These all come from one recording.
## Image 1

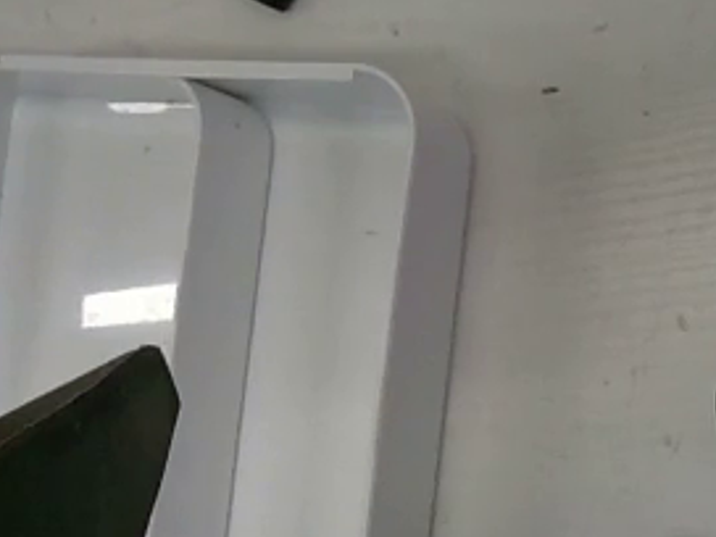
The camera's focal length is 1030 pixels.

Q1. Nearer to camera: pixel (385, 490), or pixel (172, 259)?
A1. In the depth comparison of pixel (385, 490) and pixel (172, 259), the closer one is pixel (385, 490).

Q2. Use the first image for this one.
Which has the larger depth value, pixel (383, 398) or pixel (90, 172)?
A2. Of pixel (383, 398) and pixel (90, 172), the one sitting further away is pixel (90, 172).

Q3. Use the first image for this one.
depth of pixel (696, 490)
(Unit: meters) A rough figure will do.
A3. The z-distance from the camera to pixel (696, 490) is 0.26 m.

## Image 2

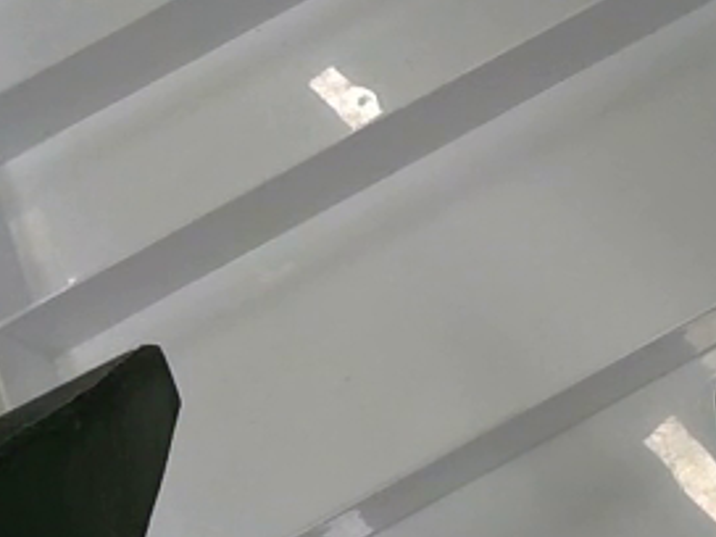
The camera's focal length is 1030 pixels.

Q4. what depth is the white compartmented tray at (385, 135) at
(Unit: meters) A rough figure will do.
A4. The white compartmented tray at (385, 135) has a depth from the camera of 0.32 m.

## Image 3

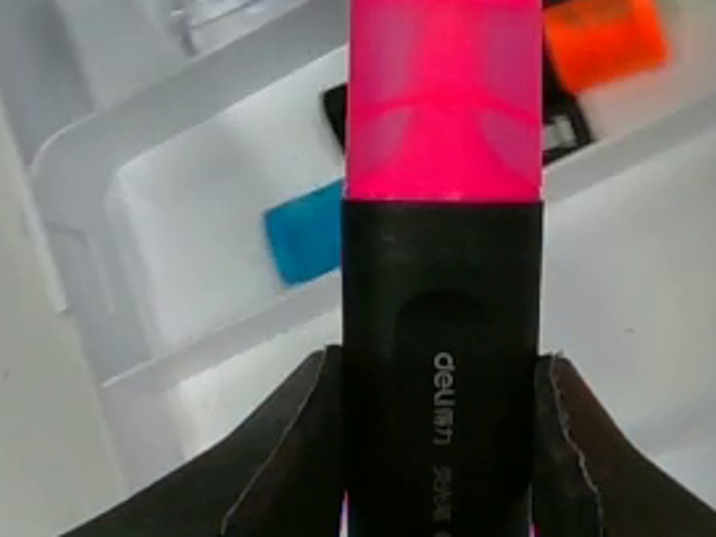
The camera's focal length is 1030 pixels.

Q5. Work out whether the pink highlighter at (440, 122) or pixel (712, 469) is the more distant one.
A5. When the pink highlighter at (440, 122) and pixel (712, 469) are compared by camera distance, the farther is pixel (712, 469).

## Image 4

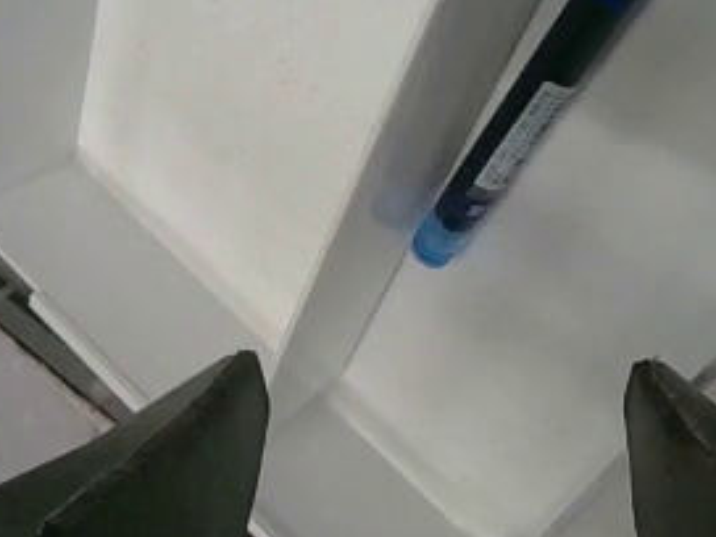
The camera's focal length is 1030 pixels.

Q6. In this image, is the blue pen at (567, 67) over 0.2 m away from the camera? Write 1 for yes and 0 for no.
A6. 0

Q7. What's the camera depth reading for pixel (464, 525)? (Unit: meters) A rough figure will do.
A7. The depth of pixel (464, 525) is 0.27 m.

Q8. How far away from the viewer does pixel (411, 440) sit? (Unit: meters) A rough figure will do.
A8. Pixel (411, 440) has a depth from the camera of 0.27 m.

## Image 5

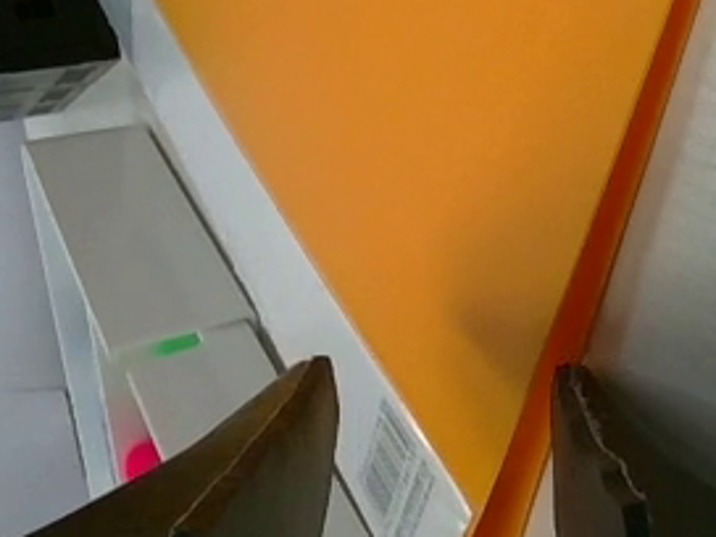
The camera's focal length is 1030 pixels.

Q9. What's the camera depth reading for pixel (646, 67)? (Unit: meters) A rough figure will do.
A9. The distance between the lens and pixel (646, 67) is 0.11 m.

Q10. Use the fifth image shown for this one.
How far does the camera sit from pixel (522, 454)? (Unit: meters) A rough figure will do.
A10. The distance from the camera to pixel (522, 454) comes out to 0.16 m.

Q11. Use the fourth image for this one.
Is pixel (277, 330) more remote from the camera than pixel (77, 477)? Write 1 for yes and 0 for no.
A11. 1

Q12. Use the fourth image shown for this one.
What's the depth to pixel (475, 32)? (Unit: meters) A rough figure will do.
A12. The depth of pixel (475, 32) is 0.17 m.

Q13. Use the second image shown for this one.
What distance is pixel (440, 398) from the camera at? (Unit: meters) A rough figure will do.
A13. Along the camera's viewing axis, pixel (440, 398) is 0.31 m out.

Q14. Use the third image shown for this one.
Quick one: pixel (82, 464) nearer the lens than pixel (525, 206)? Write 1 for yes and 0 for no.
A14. 0

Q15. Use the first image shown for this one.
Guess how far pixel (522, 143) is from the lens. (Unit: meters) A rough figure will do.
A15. The distance from the camera to pixel (522, 143) is 0.28 m.

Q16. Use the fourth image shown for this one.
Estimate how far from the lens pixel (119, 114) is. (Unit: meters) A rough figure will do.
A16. The z-distance from the camera to pixel (119, 114) is 0.28 m.

